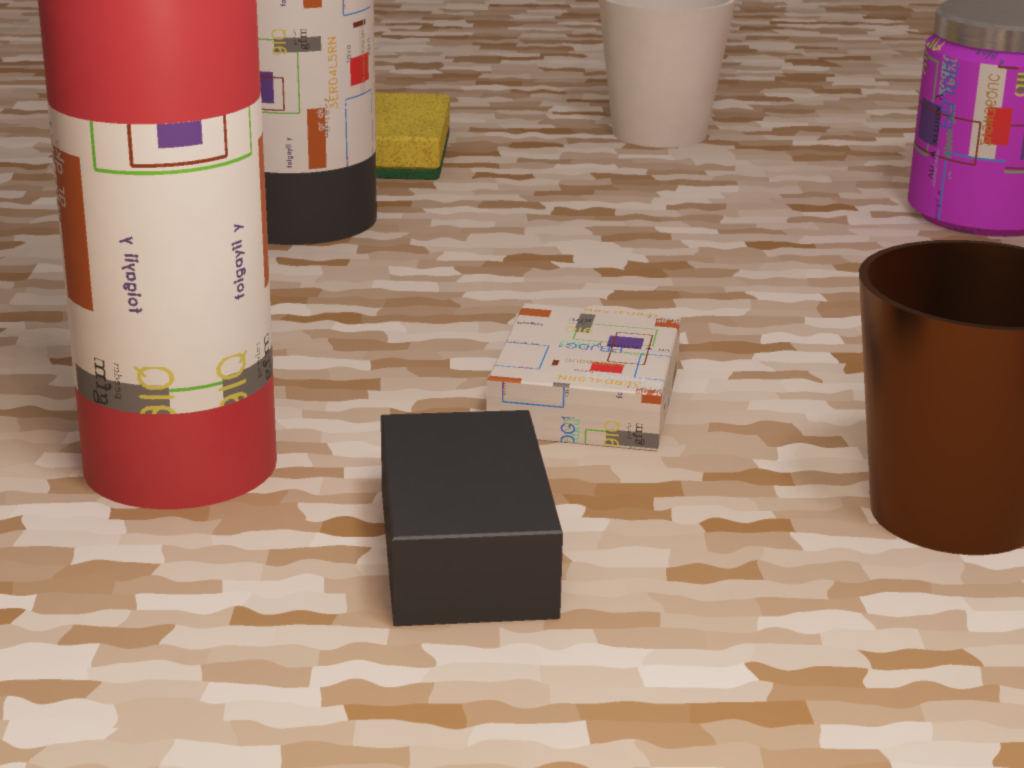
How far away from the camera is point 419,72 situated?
4.154 feet

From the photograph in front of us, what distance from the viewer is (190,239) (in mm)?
619

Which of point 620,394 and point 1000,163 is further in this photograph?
point 1000,163

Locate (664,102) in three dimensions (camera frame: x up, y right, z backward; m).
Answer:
(0.176, 0.095, -1.087)

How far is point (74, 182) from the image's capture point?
0.616 metres

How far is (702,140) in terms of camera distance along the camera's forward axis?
1.118 m

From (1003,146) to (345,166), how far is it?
1.153 ft

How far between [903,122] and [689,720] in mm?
714

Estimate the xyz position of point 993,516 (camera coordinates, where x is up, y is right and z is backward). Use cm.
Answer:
(-4.8, 17.4, -62.9)

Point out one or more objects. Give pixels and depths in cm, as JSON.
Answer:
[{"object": "cup", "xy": [946, 393], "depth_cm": 60.6}]

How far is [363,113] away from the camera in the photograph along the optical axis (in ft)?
3.031

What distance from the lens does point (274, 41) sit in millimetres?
883

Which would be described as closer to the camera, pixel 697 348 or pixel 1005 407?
pixel 1005 407

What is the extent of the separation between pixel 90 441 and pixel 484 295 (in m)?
0.259

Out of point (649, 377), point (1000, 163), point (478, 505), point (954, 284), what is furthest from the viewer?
point (1000, 163)

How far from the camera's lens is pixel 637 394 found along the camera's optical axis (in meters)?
0.702

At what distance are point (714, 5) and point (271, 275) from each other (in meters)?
0.389

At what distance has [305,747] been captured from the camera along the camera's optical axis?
20.70 inches
